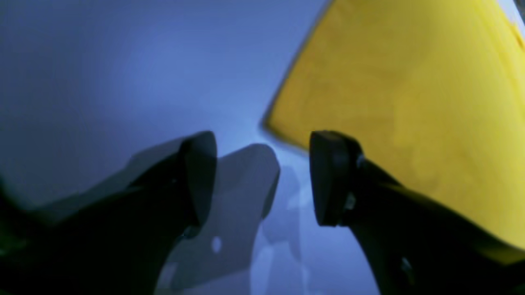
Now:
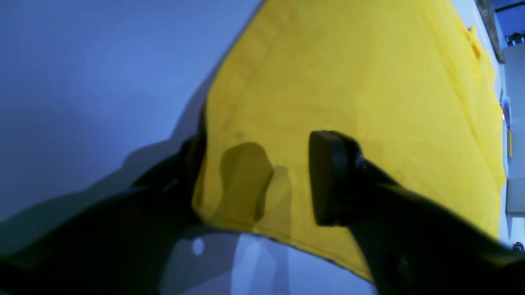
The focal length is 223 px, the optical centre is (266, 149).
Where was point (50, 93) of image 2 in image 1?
[213, 60]
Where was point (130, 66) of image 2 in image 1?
[256, 45]
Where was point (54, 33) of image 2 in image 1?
[213, 21]
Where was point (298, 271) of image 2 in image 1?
hidden
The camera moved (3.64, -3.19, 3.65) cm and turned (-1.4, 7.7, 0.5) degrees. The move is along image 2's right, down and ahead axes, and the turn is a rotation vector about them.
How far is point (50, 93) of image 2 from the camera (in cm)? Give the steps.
Match in image 1: (213, 60)
Lens distortion: small
With the camera's turn undone = (213, 60) rotated by (1.4, -7.7, -0.5) degrees = (178, 50)
Parallax in x = 178 - 50 = 128 px
Pixels from centre = 178 - 266 = -88 px
Depth = (focal length × move right - pixels from centre × move ahead) / parallax = (223 × 3.64 - (-88) × 3.65) / 128 = (811.72 - (-321.2)) / 128 = 1132.92 / 128 = 8.9 cm
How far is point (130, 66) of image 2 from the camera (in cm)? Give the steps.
Match in image 1: (256, 45)
Lens distortion: small
With the camera's turn undone = (256, 45) rotated by (1.4, -7.7, -0.5) degrees = (224, 37)
Parallax in x = 224 - 130 = 94 px
Pixels from centre = 224 - 266 = -42 px
Depth = (focal length × move right - pixels from centre × move ahead) / parallax = (223 × 3.64 - (-42) × 3.65) / 94 = (811.72 - (-153.3)) / 94 = 965.02 / 94 = 10.3 cm
